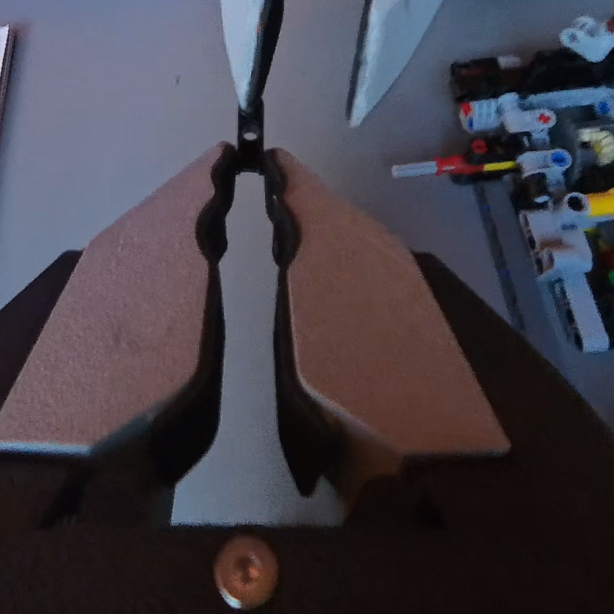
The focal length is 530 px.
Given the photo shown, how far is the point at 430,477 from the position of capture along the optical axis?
6.9cm

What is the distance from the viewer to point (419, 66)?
0.710ft

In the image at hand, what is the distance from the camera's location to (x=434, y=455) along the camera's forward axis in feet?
0.231

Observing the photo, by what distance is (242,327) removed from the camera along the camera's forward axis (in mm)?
194

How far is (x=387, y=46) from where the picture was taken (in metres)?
0.117

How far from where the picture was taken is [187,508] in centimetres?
18.2

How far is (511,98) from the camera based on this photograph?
0.608 feet
